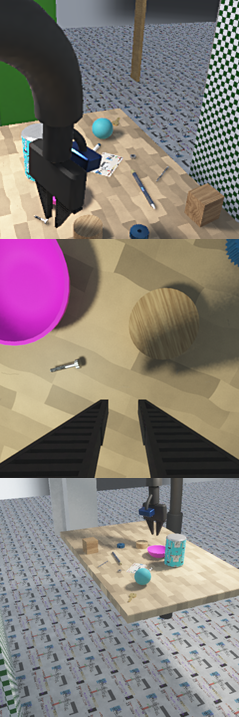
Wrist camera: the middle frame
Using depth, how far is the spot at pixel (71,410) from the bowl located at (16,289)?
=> 12.1 cm
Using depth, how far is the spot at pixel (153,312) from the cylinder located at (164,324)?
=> 1.2 cm
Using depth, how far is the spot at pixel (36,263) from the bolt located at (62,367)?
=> 9.0 cm
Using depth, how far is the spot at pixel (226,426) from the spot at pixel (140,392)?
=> 9.3 cm
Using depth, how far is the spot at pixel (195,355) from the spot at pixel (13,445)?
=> 21.5 cm
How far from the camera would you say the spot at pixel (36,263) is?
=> 13.3 cm
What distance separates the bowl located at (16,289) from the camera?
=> 13.9 cm
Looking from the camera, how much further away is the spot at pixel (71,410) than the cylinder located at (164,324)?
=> 5.0 cm
